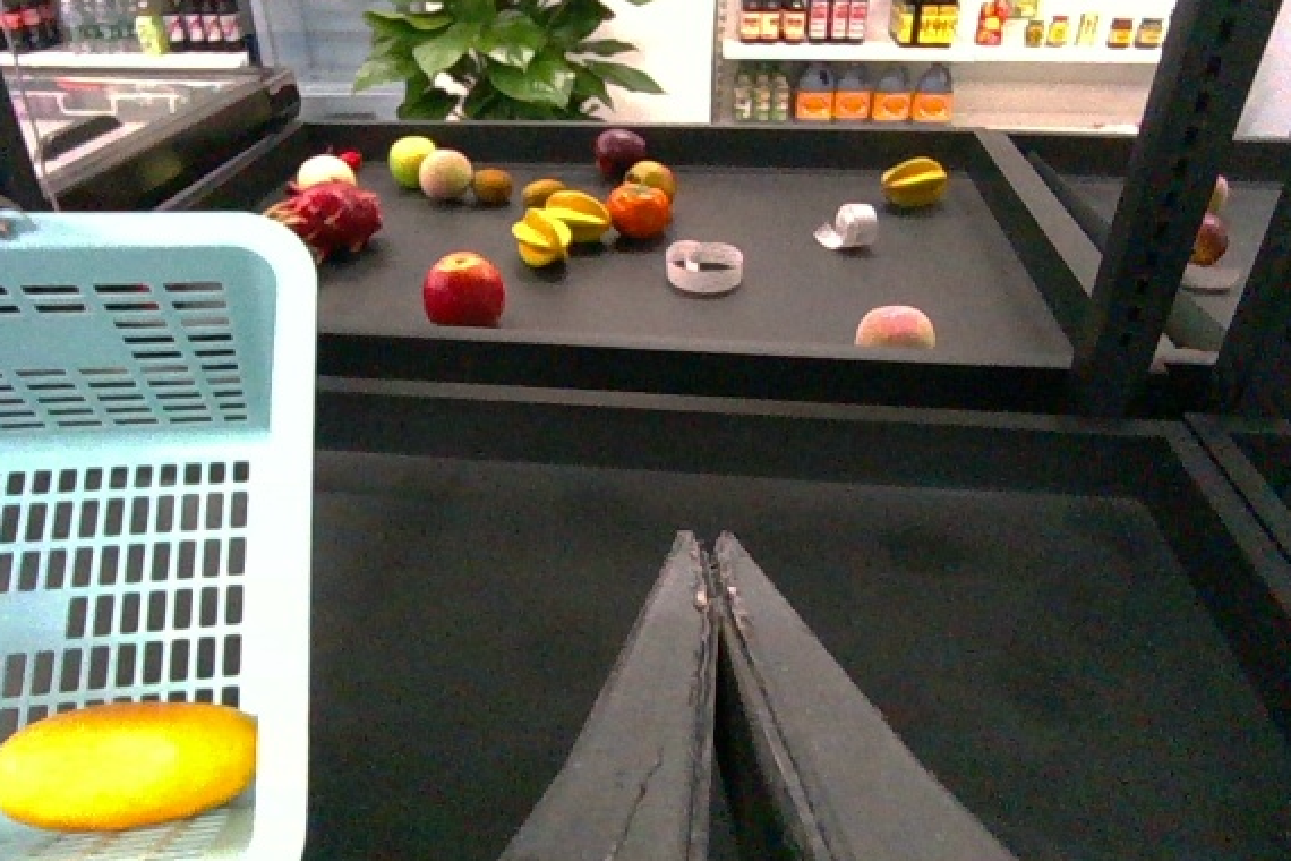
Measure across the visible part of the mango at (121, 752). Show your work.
Real size ≈ 5.5 cm
Edge pixels: (121, 703), (121, 830)
Size in the image = 830 - 703 = 127 px
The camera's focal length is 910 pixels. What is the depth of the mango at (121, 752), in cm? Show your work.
Distance = focal length · real size / size in the image = 910 · 5.5 / 127 = 39.4 cm
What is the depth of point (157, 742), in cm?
40.9
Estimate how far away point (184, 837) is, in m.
0.41
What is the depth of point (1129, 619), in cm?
64.4
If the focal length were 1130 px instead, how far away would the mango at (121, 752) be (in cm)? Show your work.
Distance = focal length · real size / size in the image = 1130 · 5.5 / 127 = 48.9 cm
